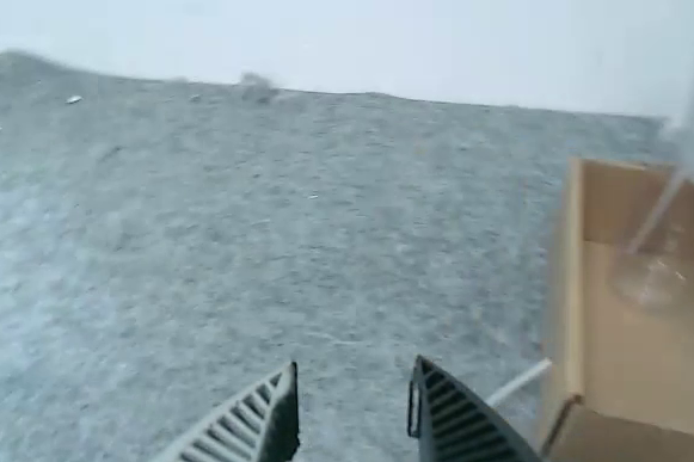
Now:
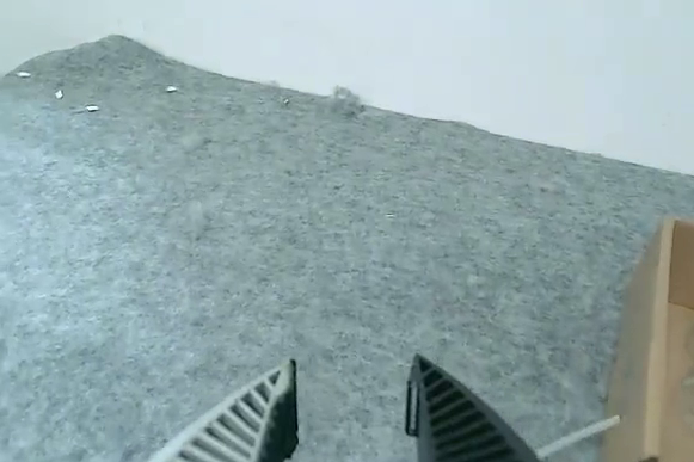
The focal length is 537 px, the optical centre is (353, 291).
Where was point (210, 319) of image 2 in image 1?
[140, 328]
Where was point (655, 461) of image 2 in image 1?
[579, 399]
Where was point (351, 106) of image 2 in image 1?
[263, 92]
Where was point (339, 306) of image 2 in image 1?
[270, 295]
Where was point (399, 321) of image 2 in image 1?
[332, 301]
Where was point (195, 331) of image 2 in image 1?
[125, 342]
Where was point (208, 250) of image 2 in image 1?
[131, 258]
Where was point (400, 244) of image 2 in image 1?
[326, 223]
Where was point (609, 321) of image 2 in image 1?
[537, 269]
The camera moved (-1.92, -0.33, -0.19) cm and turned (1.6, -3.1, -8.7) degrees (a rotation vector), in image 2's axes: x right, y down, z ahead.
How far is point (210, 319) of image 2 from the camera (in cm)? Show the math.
Match in image 1: (140, 328)
Lens distortion: small
Corrected for the turn = (140, 328) rotated by (-1.6, 3.1, 8.7) degrees = (168, 312)
Parallax in x = 168 - 210 = -42 px
Pixels from centre = 168 - 353 = -185 px
Depth = (focal length * move right - pixels from centre * move ahead) / parallax = (537 * (-1.92) - (-185) * (-0.19)) / (-42) = (-1031.04 - 35.15) / (-42) = -1066.19 / (-42) = 25.4 cm
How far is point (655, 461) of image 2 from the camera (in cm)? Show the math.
Match in image 1: (579, 399)
Lens distortion: small
Corrected for the turn = (579, 399) rotated by (-1.6, 3.1, 8.7) degrees = (595, 454)
Parallax in x = 595 - 655 = -60 px
Pixels from centre = 595 - 353 = 242 px
Depth = (focal length * move right - pixels from centre * move ahead) / parallax = (537 * (-1.92) - 242 * (-0.19)) / (-60) = (-1031.04 - (-45.98)) / (-60) = -985.06 / (-60) = 16.4 cm
